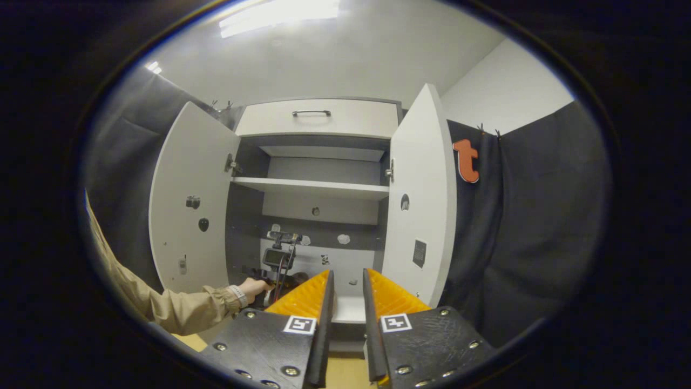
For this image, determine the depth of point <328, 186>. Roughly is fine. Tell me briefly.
In camera coordinates, point <328, 186> has a depth of 44 centimeters.
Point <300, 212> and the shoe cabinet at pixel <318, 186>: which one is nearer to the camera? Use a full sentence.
Between point <300, 212> and the shoe cabinet at pixel <318, 186>, the lens is nearest to the shoe cabinet at pixel <318, 186>.
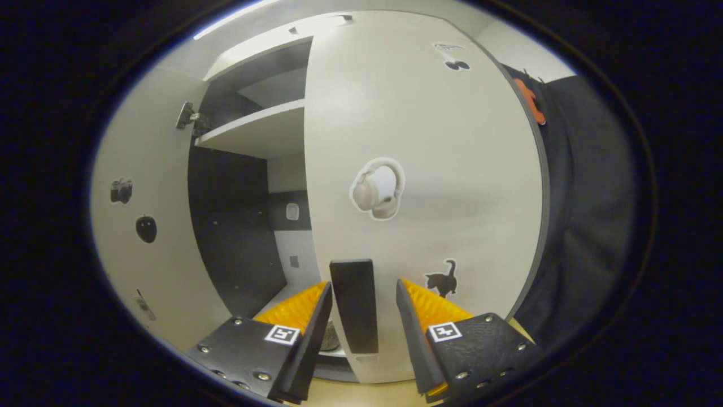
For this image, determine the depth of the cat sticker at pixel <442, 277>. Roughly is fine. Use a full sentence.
In camera coordinates, the cat sticker at pixel <442, 277> has a depth of 16 centimeters.
